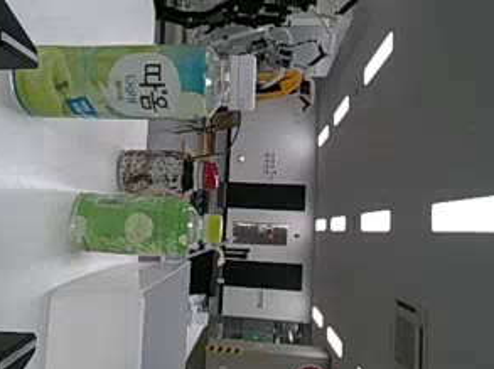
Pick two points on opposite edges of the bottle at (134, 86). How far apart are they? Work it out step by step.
True size ≈ 5.2 cm
Endpoints: (134, 46), (134, 118)
Apparent size = 118 − 46 = 72 px
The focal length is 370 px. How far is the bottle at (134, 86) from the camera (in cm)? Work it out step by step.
Distance = focal length × true size / apparent size = 370 × 5.2 / 72 = 26.7 cm
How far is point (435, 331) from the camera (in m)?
3.39
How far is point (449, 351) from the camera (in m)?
3.15
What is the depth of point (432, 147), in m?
3.70
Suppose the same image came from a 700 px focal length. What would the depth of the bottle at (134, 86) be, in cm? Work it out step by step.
Distance = focal length × true size / apparent size = 700 × 5.2 / 72 = 50.6 cm
